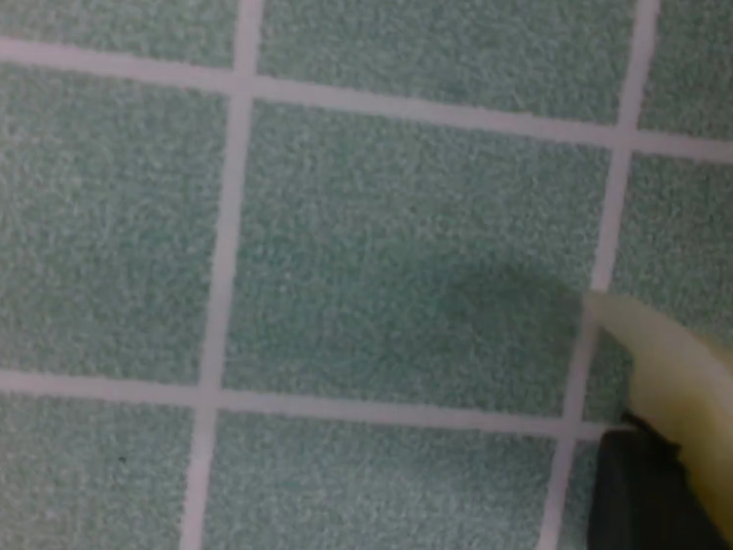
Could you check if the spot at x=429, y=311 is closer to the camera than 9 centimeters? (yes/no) no
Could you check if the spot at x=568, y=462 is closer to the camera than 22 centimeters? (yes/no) yes
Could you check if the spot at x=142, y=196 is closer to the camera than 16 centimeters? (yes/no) yes
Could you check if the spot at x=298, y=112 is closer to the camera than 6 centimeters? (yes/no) no
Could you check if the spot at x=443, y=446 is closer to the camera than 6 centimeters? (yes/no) no
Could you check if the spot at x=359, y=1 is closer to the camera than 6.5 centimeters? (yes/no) no
